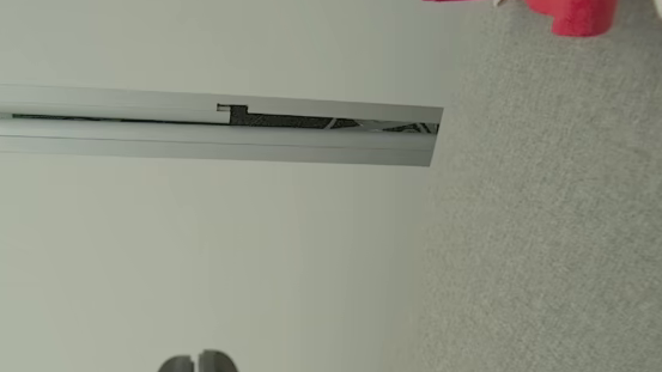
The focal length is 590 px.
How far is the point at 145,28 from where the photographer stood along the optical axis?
551 millimetres

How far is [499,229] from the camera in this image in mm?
304

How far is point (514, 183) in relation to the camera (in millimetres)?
295

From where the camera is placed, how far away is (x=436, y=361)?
14.25 inches

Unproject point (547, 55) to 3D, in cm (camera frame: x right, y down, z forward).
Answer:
(8.8, -5.3, 28.2)

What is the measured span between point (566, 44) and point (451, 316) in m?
0.153

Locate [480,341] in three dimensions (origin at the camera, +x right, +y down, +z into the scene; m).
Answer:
(0.073, 0.077, 0.308)

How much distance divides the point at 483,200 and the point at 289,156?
32.6 centimetres

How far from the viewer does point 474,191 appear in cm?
33.7

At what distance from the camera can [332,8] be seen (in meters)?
0.587

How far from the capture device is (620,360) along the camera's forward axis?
21.0cm

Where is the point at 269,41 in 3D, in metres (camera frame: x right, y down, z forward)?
(-0.059, -0.136, 0.584)

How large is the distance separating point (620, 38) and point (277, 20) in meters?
0.388

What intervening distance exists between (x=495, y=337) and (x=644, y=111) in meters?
0.123

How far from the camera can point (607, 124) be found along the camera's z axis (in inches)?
9.30

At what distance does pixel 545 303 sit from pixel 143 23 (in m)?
0.437

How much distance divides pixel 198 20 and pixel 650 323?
465 millimetres

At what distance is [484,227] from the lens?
0.322 metres
